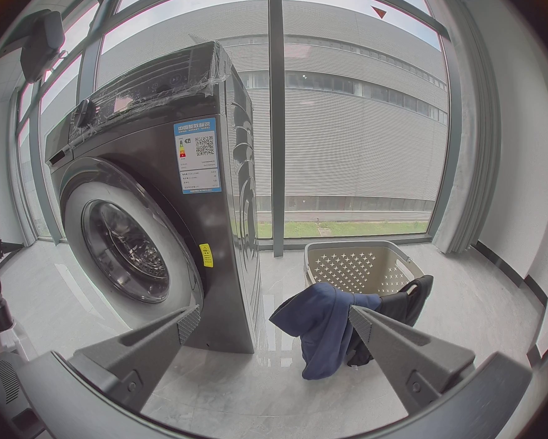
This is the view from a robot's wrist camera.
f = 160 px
Query: What's the distance from my viewpoint to the black garment at (407, 302) in centimetres? Number only.
Result: 34.3
Query: I'm wondering how far the spot at (136, 320) is from the black garment at (407, 302). (in centimetres) Number only.
Result: 91.1
Query: I want to know how far the spot at (338, 254) is from the camera. (in centimetres) Number only.
Result: 58.0
Query: I'd like to know which is nearer the camera: the spot at (297, 327) or the spot at (261, 98).
Result: spot at (297, 327)
Query: does the spot at (299, 262) exceed 78 cm in distance from the camera
Result: yes
Query: Estimate, in the real 3D scene, the distance from the spot at (299, 262) to the spot at (256, 135). (in centimetres) Number only.
Result: 80.5
